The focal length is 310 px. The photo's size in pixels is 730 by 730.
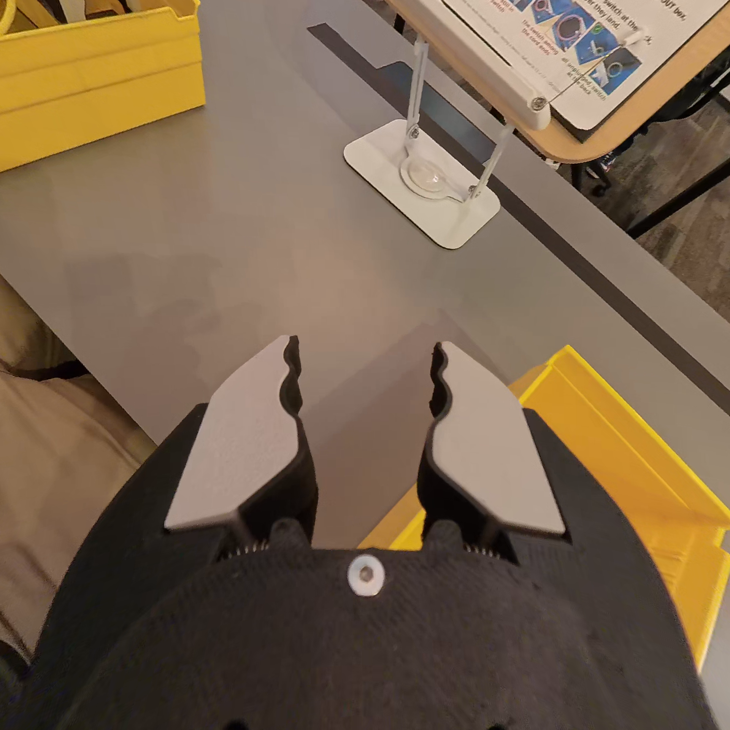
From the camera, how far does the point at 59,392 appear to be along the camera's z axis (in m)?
0.305

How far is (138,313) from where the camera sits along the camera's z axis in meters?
0.305

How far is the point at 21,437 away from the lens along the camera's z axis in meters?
0.265

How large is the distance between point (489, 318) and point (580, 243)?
26.2cm

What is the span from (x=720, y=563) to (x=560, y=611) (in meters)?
0.357

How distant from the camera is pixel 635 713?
1.47 inches

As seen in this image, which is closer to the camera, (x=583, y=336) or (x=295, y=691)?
(x=295, y=691)

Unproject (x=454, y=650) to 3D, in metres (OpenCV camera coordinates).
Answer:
(0.012, 0.039, 0.042)

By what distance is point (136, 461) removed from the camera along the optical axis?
0.295 m

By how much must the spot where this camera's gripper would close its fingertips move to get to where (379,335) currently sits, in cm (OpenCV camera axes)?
(1.7, -2.5, 22.1)

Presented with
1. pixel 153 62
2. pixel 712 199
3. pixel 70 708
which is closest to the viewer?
pixel 70 708

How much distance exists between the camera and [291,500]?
0.231 ft

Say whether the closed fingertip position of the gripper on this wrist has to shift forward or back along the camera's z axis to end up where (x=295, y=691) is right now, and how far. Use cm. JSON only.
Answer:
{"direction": "back", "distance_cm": 10.5}

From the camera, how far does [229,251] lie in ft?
1.159

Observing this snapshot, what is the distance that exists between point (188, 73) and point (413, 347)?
1.405 ft

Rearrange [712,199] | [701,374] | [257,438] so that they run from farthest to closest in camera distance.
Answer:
[712,199] > [701,374] > [257,438]

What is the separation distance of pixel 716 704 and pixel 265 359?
0.560m

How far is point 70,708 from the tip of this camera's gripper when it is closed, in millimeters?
124

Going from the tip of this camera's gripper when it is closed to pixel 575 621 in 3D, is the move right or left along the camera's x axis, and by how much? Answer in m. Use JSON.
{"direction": "right", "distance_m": 0.030}

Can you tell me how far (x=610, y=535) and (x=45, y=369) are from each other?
52.3cm

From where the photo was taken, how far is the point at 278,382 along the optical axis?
9.7cm

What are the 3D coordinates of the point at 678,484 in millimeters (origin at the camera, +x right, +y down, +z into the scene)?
(292, 112, 285)

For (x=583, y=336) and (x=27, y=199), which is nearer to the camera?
(x=27, y=199)

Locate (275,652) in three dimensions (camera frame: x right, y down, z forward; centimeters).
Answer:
(-1.2, 3.9, 4.1)

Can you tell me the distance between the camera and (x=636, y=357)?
0.456 metres

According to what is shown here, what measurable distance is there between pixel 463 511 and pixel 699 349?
0.682 meters
